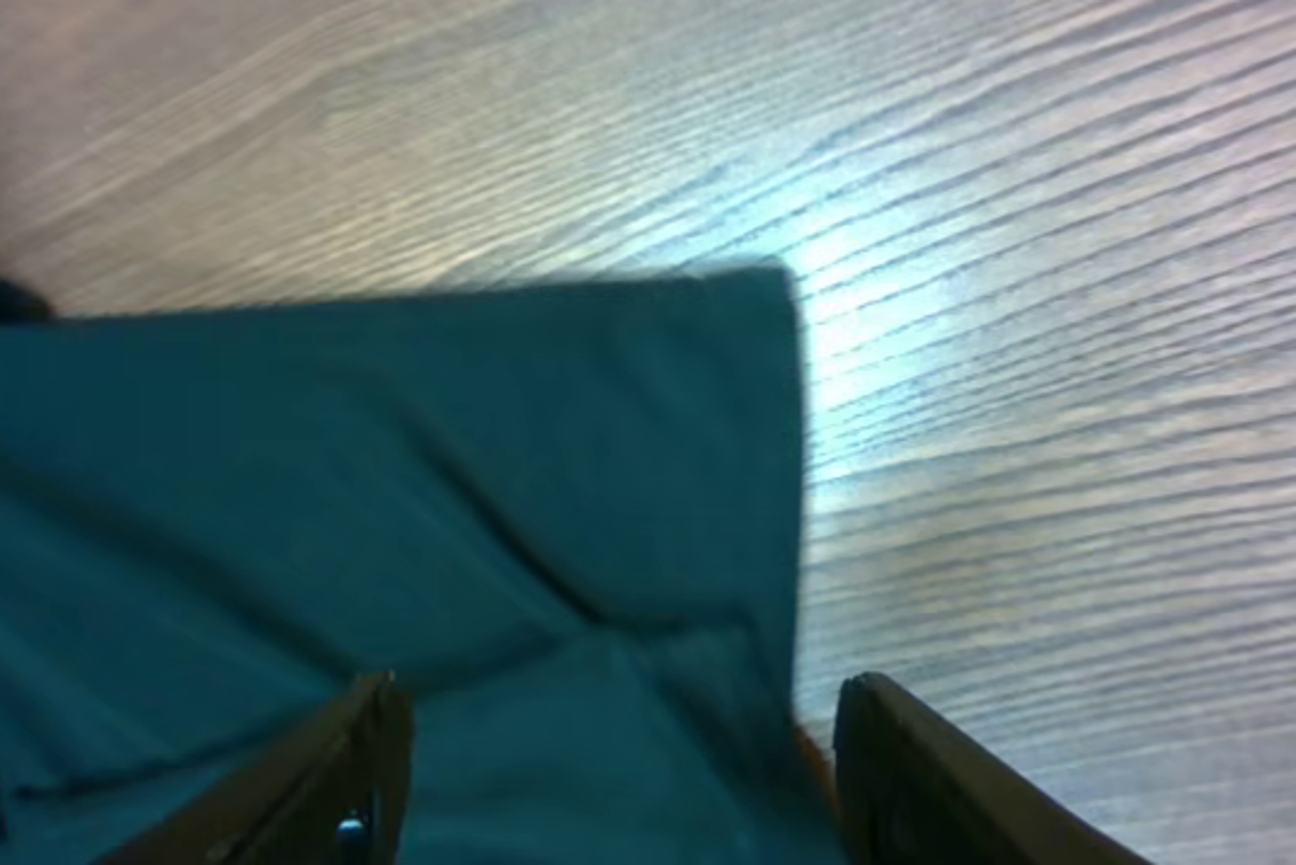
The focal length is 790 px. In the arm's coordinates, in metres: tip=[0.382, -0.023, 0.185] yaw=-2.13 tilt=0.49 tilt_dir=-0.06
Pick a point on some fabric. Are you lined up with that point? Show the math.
Fabric: at (204, 512)
Where the gripper would land: (754, 520)
Error right in the picture ~ -0.243 m
Error up in the picture ~ -0.006 m
Picture right, in the arm's axes = (cos(yaw), sin(yaw)) = (cos(-2.13), sin(-2.13)) = (-0.531, -0.848)
Picture up, in the arm's axes = (-sin(yaw), cos(yaw)) = (0.848, -0.531)
Move = error right * picture right + error up * picture up = -0.243 * (-0.531, -0.848) + (-0.006) * (0.848, -0.531) = (0.124, 0.209) m
New position = tip + move = (0.382, -0.023) + (0.124, 0.209) = (0.506, 0.186) m
Distance to move = sqrt(0.124**2 + 0.209**2) = 0.243 m
Lined up (within 0.02 m)? 0.243 >= 0.02, so no
